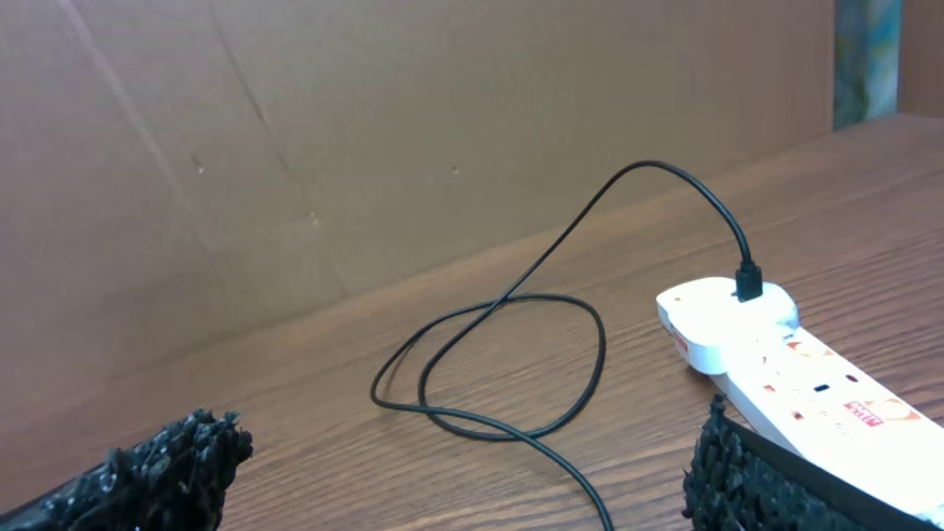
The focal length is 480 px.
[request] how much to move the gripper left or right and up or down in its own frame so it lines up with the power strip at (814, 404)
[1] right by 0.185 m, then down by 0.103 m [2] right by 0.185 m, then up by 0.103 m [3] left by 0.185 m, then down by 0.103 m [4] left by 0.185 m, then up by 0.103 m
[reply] 1
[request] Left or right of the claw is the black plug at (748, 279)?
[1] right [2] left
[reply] 1
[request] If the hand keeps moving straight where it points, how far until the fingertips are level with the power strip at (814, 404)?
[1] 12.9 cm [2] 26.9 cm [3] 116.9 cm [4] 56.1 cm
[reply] 1
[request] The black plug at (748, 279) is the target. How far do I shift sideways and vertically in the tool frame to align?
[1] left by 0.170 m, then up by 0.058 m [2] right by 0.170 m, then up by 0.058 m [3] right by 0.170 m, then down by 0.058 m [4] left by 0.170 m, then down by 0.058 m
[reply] 3
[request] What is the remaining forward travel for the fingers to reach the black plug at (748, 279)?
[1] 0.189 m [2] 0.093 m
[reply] 1
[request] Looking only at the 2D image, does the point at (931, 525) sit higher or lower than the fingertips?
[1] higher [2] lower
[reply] 2
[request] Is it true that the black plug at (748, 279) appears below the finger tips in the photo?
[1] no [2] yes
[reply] 1
